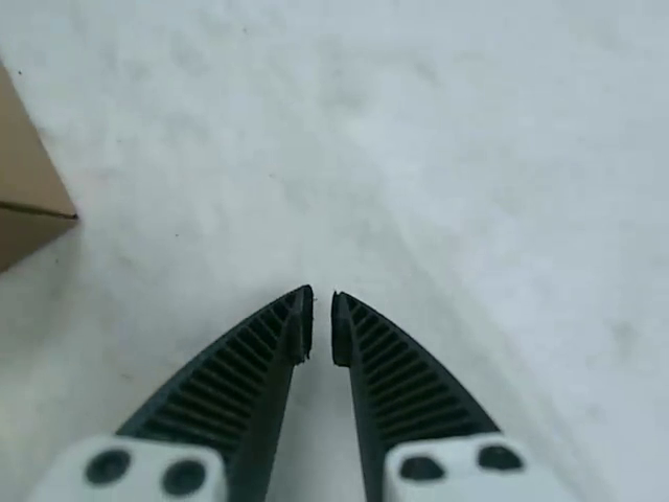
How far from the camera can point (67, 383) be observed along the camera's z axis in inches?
5.77

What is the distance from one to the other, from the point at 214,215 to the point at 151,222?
21 millimetres

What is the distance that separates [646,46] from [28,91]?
18.0cm

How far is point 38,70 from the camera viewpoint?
0.15 metres

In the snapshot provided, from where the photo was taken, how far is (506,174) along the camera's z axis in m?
0.13

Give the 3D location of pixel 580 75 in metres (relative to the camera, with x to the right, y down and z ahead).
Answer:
(0.062, -0.047, 0.126)

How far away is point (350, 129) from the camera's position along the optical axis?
0.13m

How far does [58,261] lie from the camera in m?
0.15

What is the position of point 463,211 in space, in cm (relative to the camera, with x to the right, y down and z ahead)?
(3.2, -1.1, 12.8)

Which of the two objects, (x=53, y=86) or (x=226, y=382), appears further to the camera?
(x=53, y=86)

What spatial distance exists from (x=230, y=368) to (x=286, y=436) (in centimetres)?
5.0

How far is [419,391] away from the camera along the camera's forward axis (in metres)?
0.09

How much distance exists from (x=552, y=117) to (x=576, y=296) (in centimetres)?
4.8

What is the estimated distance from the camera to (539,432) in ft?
0.41

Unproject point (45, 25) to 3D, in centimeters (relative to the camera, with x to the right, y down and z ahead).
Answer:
(-9.5, -7.1, 14.8)

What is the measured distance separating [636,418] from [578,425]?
0.048 feet

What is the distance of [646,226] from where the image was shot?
0.12 meters

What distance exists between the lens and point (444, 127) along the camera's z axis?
0.426 feet

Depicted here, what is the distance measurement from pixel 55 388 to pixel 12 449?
0.03 meters

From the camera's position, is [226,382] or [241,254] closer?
[226,382]
